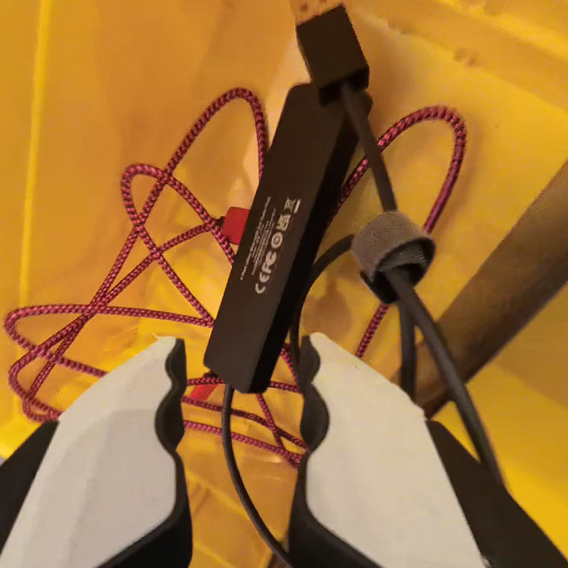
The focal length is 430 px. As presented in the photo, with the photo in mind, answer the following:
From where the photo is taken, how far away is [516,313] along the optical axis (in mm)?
111

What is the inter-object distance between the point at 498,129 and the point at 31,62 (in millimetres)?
142

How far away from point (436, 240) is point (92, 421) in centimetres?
14.0

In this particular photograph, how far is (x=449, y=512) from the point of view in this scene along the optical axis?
0.224 feet

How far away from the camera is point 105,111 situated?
0.509ft

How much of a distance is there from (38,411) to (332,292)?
148mm

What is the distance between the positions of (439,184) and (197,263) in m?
0.108

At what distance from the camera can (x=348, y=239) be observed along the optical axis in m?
0.146

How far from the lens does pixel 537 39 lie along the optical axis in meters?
0.115

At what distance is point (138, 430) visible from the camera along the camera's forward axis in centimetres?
8.2

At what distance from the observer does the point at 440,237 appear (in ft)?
0.575

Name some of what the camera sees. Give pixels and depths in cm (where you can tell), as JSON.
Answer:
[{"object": "black USB plug", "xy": [331, 42], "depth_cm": 14.4}, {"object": "grey strap", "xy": [393, 250], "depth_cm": 11.4}, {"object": "coiled magenta braided cable", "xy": [140, 261]}, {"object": "black USB hub", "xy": [276, 245], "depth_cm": 15.6}]

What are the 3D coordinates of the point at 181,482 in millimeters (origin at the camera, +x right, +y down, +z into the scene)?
(-19, 36, 70)

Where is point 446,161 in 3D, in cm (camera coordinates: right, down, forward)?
(5.5, -3.9, 16.9)

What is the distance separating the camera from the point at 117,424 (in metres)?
0.083
